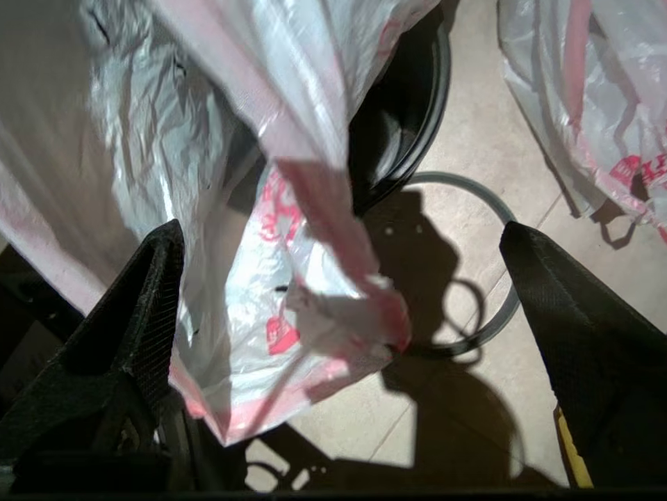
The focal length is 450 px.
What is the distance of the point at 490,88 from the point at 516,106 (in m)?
0.042

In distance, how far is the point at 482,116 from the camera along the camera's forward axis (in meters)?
0.613

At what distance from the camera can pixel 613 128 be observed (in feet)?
1.622

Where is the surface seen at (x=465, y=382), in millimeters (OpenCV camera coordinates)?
(183, 185, 636)

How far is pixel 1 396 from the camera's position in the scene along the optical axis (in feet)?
1.454

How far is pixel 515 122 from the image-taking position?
1.998ft

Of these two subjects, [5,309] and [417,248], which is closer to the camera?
[5,309]

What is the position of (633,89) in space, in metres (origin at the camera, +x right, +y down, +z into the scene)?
(0.313, -0.168, 0.479)

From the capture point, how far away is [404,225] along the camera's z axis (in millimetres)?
633

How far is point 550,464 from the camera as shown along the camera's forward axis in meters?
0.638

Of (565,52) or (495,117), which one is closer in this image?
(565,52)

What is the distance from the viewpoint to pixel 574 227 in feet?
1.999

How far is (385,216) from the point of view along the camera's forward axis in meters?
0.635

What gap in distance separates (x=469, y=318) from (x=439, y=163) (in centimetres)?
21.7

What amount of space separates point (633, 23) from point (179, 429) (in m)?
0.650

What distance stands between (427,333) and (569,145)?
0.978 ft

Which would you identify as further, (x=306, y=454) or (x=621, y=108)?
(x=306, y=454)

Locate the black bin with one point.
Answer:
(408, 105)
